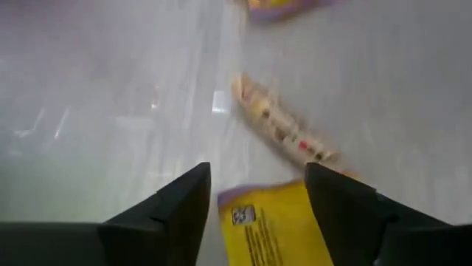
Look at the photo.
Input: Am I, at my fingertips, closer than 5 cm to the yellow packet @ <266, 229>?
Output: Yep
